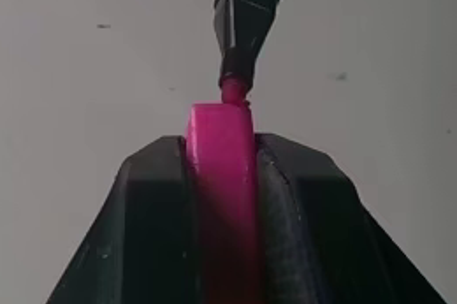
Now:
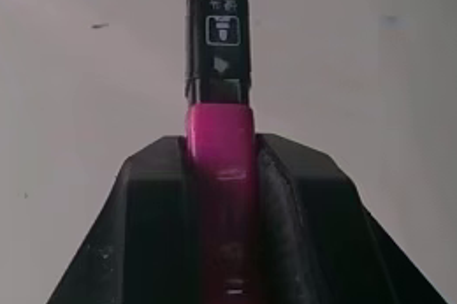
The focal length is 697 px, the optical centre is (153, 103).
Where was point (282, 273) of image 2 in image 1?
on the gripper
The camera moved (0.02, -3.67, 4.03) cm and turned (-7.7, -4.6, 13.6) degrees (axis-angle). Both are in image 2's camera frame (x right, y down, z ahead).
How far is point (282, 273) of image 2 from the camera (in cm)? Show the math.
Match in image 1: it moves with the camera, so can't triangulate
Depth by eye ≈ 7.6 cm
